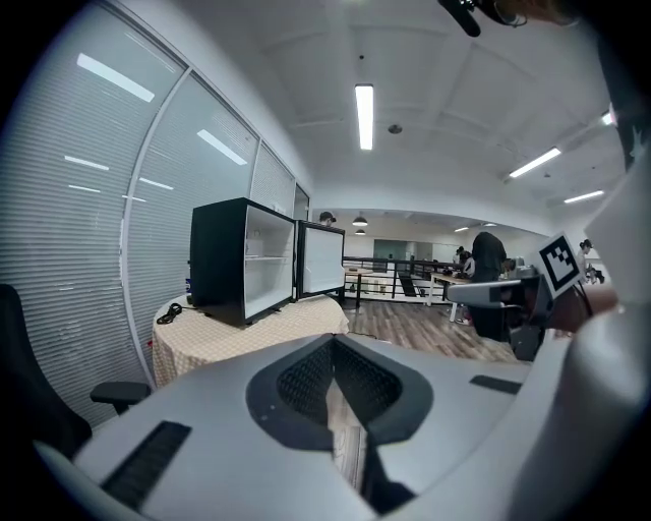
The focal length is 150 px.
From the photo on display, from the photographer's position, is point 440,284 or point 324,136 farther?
point 440,284

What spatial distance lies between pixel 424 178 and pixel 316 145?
2539 mm

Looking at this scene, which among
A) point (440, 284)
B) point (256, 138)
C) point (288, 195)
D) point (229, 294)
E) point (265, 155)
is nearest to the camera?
point (229, 294)

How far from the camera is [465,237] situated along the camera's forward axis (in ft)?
12.083

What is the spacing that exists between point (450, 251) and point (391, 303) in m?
2.581

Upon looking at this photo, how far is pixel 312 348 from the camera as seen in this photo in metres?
0.086

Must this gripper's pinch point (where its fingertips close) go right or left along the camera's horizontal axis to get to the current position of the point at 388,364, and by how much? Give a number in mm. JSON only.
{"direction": "right", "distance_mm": 22}

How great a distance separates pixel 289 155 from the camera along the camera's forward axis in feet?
7.274

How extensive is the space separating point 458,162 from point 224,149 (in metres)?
4.522

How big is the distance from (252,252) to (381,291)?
11.120 feet

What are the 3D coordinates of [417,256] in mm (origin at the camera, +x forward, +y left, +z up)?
(4070, -2614, 90)

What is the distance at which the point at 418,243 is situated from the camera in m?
4.034

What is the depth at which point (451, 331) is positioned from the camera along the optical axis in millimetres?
1831

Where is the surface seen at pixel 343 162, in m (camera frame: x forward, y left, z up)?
(3.264, -0.384, 2.313)

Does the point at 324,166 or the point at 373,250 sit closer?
the point at 324,166

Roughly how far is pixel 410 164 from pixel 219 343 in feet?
13.742

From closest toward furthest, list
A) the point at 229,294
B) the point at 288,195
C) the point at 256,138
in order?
the point at 229,294, the point at 256,138, the point at 288,195

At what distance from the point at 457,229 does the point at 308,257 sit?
4907 mm

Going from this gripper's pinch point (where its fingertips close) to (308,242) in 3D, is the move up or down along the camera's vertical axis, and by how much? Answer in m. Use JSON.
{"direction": "up", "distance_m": 0.157}

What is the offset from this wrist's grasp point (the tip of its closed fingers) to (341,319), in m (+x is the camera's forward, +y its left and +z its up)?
(0.596, -0.060, -0.229)

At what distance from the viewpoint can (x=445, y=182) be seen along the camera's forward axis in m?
2.812

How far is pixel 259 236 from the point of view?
2.875 feet

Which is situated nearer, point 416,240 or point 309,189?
point 309,189

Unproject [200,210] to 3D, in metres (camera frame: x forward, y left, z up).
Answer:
(0.541, 0.548, 0.217)

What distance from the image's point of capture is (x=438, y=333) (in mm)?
1816

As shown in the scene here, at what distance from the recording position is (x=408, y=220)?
402.6 cm

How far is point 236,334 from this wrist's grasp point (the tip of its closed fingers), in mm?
532
